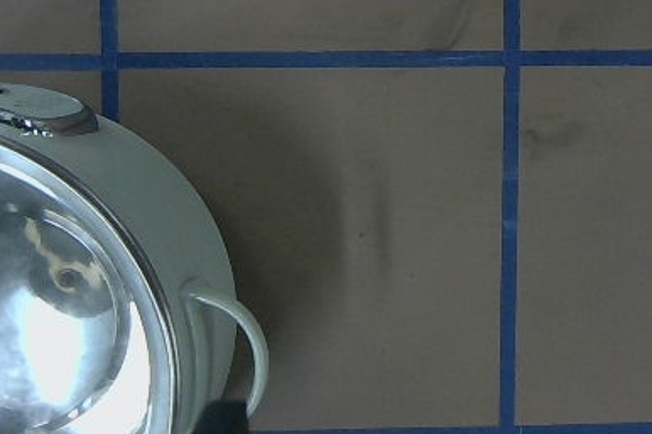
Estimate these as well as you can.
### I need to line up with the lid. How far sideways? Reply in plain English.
Should be 9.1 inches left.

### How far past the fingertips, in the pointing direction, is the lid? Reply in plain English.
10.3 inches ahead.

